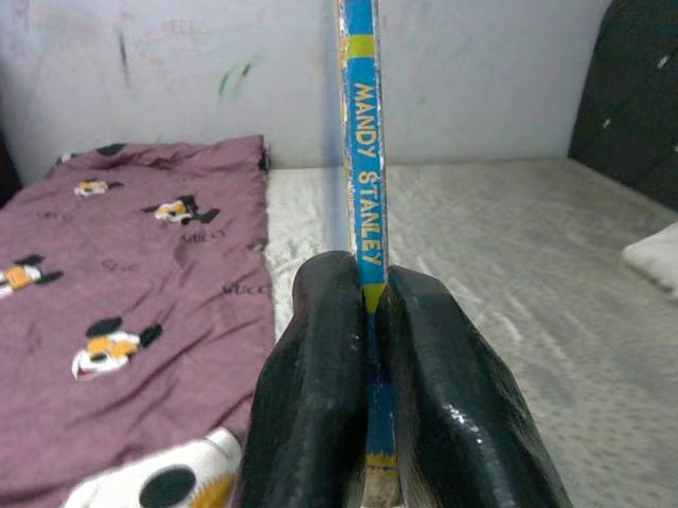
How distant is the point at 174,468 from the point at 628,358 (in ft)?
2.15

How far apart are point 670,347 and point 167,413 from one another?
75.9 centimetres

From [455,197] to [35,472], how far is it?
42.19 inches

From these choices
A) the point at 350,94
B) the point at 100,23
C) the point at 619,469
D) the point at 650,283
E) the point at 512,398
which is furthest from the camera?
the point at 100,23

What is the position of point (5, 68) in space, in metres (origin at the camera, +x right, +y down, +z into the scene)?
(-0.952, -0.525, 1.212)

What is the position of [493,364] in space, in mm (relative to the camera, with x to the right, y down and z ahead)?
(23, 17, 65)

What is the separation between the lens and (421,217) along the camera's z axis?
42.80 inches

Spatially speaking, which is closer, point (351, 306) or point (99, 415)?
point (351, 306)

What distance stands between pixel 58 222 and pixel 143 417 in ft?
2.27

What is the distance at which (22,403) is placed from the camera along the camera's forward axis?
0.56 metres

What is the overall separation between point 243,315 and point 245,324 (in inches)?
0.90

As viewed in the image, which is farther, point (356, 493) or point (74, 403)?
point (74, 403)

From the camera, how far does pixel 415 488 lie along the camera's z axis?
64 millimetres

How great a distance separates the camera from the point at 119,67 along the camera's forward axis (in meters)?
1.25

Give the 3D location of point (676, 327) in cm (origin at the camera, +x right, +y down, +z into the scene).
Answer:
(57.3, 12.8, 72.0)

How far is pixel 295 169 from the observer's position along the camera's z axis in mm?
1411

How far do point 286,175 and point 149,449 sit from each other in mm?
1002

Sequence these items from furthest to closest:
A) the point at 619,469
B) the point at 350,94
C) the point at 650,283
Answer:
the point at 650,283 → the point at 619,469 → the point at 350,94

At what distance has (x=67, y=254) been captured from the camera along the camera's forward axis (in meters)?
0.89

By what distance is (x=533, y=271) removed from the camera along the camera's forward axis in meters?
0.87

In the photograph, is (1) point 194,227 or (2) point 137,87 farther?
(2) point 137,87

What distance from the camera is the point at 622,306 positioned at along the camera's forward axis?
2.530 ft

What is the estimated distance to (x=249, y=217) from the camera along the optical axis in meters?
1.03
